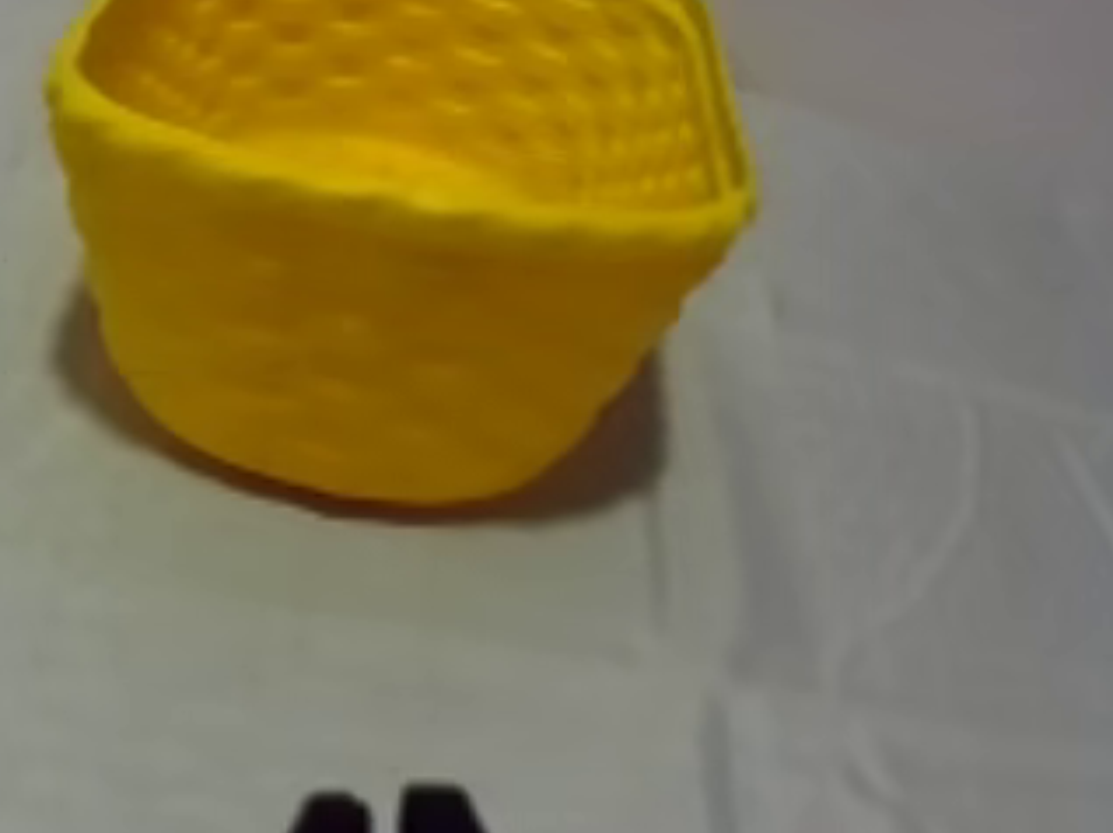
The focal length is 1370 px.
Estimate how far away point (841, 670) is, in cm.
37.2
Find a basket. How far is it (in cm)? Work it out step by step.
Location: (411, 348)
Edge pixels: (71, 217), (754, 217)
Span in the image = 754 - 71 = 683 px
Real span ≈ 16.9 cm
Depth = focal length × real span / span in the image = 1370 × 16.9 / 683 = 33.9 cm
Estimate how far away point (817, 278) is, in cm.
51.1
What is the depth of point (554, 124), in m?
0.48
